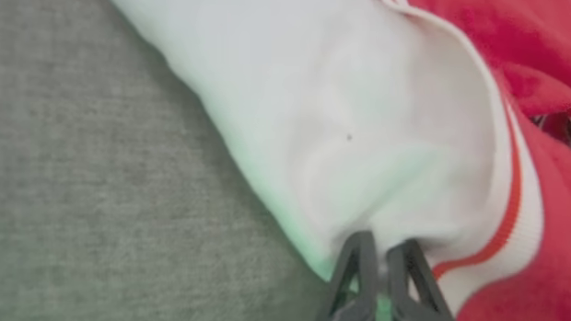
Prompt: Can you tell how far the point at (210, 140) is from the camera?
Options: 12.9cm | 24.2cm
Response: 12.9cm

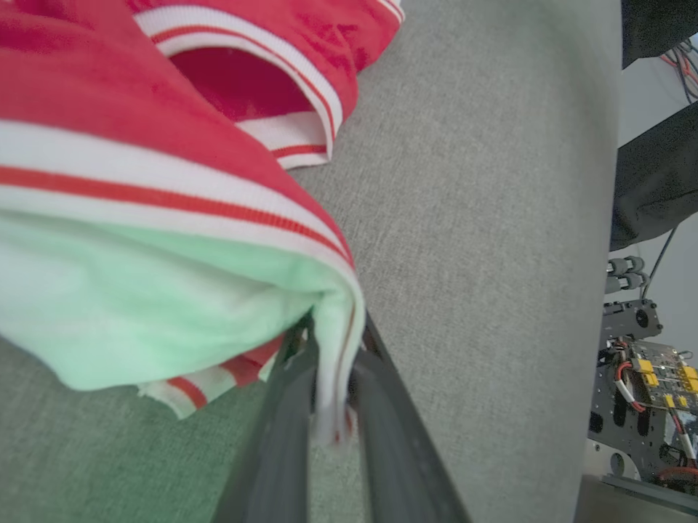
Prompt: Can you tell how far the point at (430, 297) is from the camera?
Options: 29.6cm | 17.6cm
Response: 17.6cm

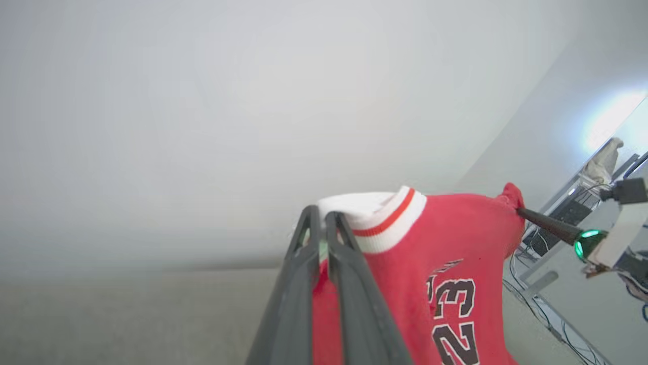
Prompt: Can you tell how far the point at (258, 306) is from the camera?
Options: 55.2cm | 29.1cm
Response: 29.1cm

